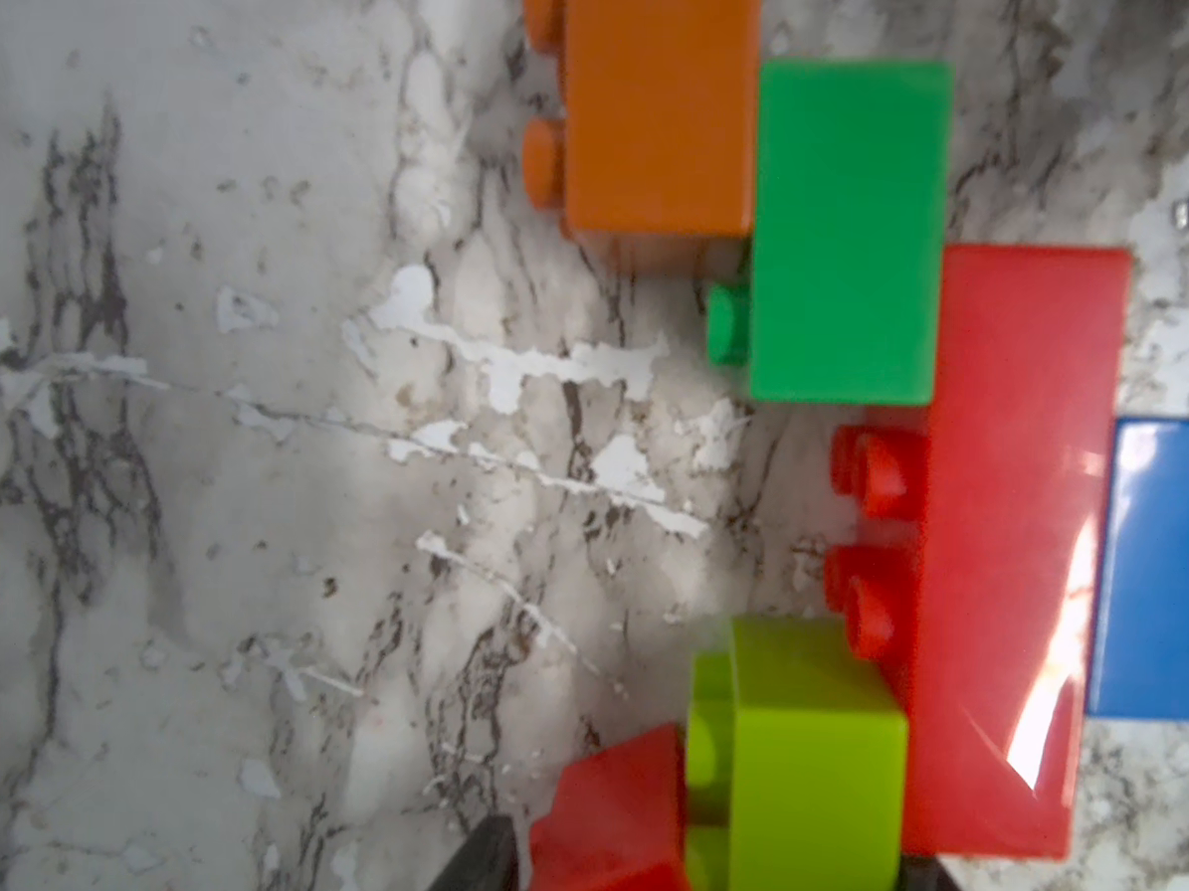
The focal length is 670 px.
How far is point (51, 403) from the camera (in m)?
0.103
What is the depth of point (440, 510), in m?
0.104
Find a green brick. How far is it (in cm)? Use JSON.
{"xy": [820, 729], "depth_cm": 7.1}
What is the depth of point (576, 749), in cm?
10.8
